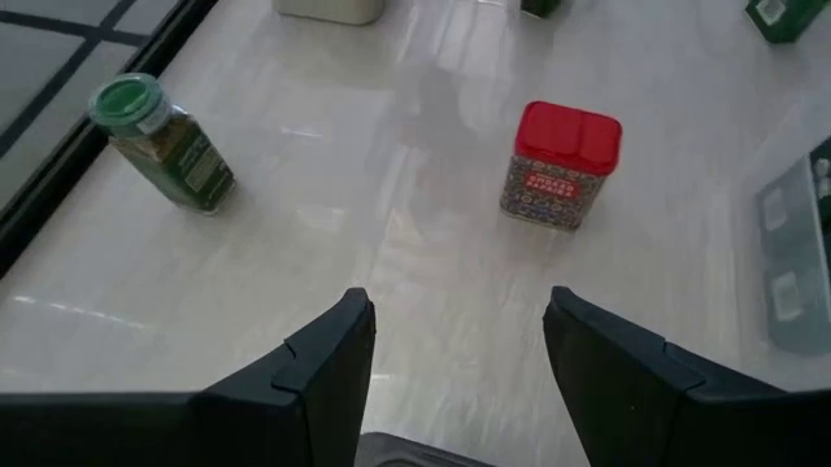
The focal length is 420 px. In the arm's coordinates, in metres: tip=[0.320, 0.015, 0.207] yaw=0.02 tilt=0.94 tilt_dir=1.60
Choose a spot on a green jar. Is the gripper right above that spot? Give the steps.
Green jar: at (162, 143)
Spot straight below the gripper: (441, 434)
Error right in the image ≈ -0.190 m
Error up in the image ≈ 0.171 m
Image right, in the arm's axes = (cos(yaw), sin(yaw)) = (cos(0.02), sin(0.02)) = (1.000, 0.020)
Image up, in the arm's axes = (-sin(yaw), cos(yaw)) = (-0.020, 1.000)
Move = error right × image right + error up × image up = -0.190 × (1.000, 0.020) + 0.171 × (-0.020, 1.000) = (-0.193, 0.167) m
New position = tip + move = (0.320, 0.015) + (-0.193, 0.167) = (0.127, 0.182) m
Length of the move = √((-0.193)² + 0.167²) = 0.255 m
Lined up (within 0.02 m)? 0.255 ≥ 0.02, so no
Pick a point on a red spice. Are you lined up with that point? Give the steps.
Red spice: at (561, 162)
Spot straight below the gripper: (441, 434)
Error right in the image ≈ 0.080 m
Error up in the image ≈ 0.145 m
Image right, in the arm's axes = (cos(yaw), sin(yaw)) = (cos(0.02), sin(0.02)) = (1.000, 0.020)
Image up, in the arm's axes = (-sin(yaw), cos(yaw)) = (-0.020, 1.000)
Move = error right × image right + error up × image up = 0.080 × (1.000, 0.020) + 0.145 × (-0.020, 1.000) = (0.077, 0.147) m
New position = tip + move = (0.320, 0.015) + (0.077, 0.147) = (0.397, 0.162) m
Length of the move = √(0.077² + 0.147²) = 0.166 m
Lined up (within 0.02 m)? 0.166 ≥ 0.02, so no
